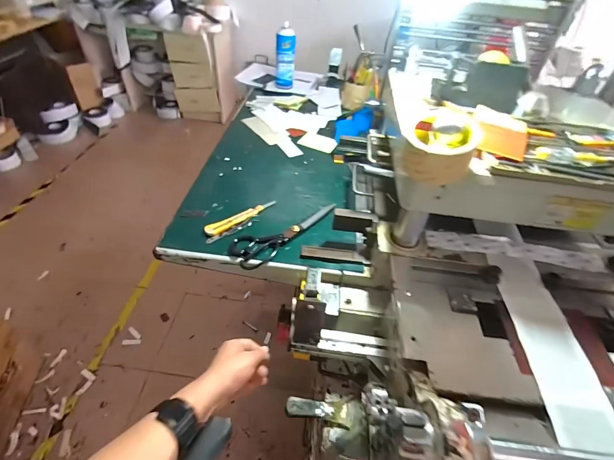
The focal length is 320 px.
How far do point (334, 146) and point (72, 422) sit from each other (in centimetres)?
134.9

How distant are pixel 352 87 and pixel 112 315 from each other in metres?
1.48

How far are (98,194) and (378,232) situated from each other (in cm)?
205.8

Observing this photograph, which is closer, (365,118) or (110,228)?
(365,118)

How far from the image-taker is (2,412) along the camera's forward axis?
1.11 metres

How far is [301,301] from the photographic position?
1.367ft

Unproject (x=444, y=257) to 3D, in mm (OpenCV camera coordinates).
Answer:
(232, 46, 539)

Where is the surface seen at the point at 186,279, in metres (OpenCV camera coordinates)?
(-0.617, 0.254, 1.640)

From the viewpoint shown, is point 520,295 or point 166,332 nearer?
point 520,295

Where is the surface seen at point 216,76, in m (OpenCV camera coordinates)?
(-0.691, -1.166, 2.434)

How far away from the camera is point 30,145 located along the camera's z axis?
2125 mm

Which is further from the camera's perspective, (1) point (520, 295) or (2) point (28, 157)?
(2) point (28, 157)

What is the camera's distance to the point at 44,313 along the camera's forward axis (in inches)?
56.00

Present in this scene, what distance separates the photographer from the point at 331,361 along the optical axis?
0.68m

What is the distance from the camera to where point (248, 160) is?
2.681 feet

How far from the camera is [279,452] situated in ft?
3.77

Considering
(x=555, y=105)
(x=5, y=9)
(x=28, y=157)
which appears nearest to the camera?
(x=555, y=105)

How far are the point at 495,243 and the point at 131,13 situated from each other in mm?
2604

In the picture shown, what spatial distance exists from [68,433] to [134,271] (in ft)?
2.42

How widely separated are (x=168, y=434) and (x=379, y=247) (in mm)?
391

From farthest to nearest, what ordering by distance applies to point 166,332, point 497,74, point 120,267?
1. point 120,267
2. point 166,332
3. point 497,74

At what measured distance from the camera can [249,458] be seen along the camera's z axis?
1.14 m

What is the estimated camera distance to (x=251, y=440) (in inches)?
46.07
